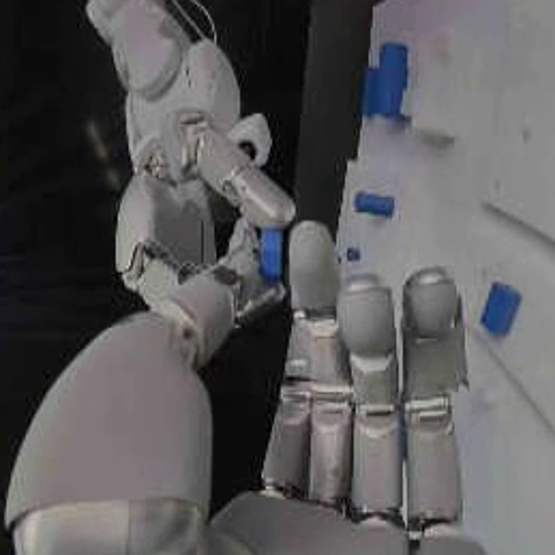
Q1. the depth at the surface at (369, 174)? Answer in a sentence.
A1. The distance between the camera and the surface at (369, 174) comes out to 333 mm.

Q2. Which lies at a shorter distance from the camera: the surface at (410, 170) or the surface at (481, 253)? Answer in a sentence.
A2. Comparing the surface at (410, 170) with the surface at (481, 253), the nearer to the camera is the surface at (481, 253).

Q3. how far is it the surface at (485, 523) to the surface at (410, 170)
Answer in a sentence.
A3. From the surface at (485, 523) to the surface at (410, 170) it is 247 mm.

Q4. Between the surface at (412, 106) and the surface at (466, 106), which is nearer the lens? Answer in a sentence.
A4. Of the surface at (466, 106) and the surface at (412, 106), the lower depth value goes to the surface at (466, 106).

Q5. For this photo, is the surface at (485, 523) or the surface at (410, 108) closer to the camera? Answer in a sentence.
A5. In the comparison between the surface at (485, 523) and the surface at (410, 108), the closer to the camera is the surface at (485, 523).

